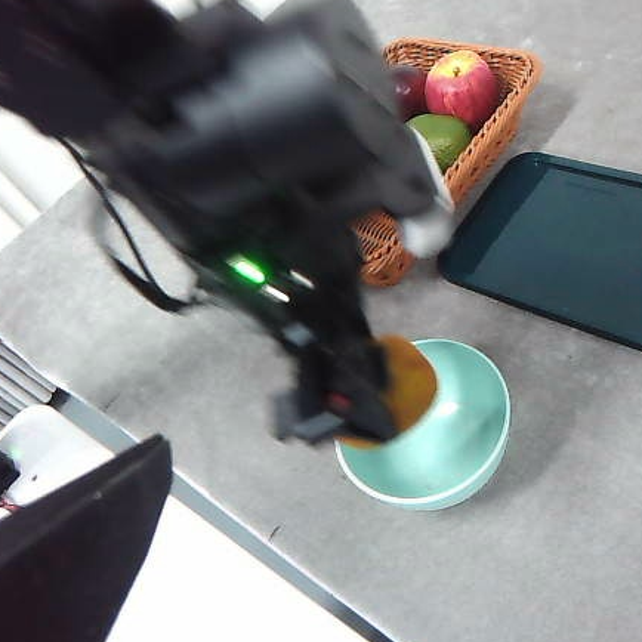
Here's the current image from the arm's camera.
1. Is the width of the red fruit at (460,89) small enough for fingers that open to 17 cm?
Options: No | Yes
Yes
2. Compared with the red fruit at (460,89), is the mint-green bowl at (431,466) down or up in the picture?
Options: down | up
down
